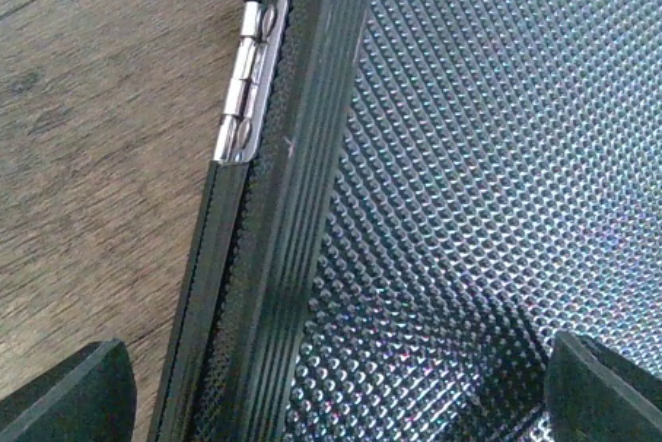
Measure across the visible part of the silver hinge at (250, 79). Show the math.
Physical span ≈ 2.9 cm
Endpoints: (232, 163), (267, 6)
Span in the image = √((267 - 232)² + (163 - 6)²) = 161 px
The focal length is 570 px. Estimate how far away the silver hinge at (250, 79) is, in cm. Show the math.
Distance from the camera = focal length · physical span / span in the image = 570 · 2.9 / 161 = 10.3 cm
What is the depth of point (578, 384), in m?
0.081
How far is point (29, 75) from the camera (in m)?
0.122
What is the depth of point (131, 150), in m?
0.130
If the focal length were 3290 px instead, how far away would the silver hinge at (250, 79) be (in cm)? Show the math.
Distance from the camera = focal length · physical span / span in the image = 3290 · 2.9 / 161 = 59.3 cm
